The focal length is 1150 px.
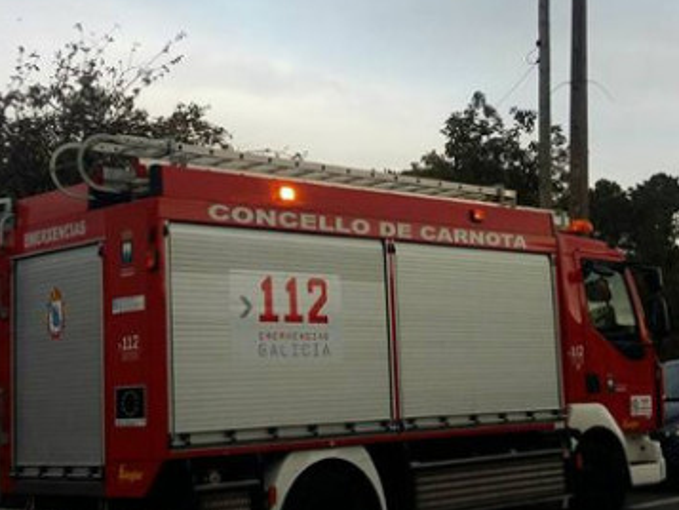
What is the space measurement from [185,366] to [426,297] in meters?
2.36

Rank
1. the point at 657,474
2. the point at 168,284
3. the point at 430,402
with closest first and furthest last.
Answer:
1. the point at 168,284
2. the point at 430,402
3. the point at 657,474

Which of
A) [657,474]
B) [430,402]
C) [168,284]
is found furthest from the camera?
[657,474]

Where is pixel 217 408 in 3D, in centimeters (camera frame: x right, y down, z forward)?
(-81, 102, 781)

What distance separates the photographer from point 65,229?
27.8ft

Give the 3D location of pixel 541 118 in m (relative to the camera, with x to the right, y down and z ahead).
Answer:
(2.76, -1.86, 15.59)

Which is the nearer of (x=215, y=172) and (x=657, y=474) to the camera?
(x=215, y=172)

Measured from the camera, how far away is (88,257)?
326 inches

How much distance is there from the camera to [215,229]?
8.00 meters

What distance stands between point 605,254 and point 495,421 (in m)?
2.38

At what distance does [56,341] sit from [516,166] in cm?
1853

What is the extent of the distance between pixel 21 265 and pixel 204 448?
227cm

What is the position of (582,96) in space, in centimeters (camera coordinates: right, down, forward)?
(332, -216, 1549)

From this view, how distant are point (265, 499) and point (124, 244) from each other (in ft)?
6.49

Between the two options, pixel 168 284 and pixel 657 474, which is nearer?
pixel 168 284

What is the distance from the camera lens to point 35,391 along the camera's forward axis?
870cm

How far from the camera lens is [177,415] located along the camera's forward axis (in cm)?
760

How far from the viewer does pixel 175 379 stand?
7628 millimetres

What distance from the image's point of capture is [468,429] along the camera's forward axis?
945cm

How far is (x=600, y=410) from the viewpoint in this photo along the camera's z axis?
10621 millimetres

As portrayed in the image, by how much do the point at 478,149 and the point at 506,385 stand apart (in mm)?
16615

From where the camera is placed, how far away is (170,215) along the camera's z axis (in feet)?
25.4

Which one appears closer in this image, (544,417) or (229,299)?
(229,299)
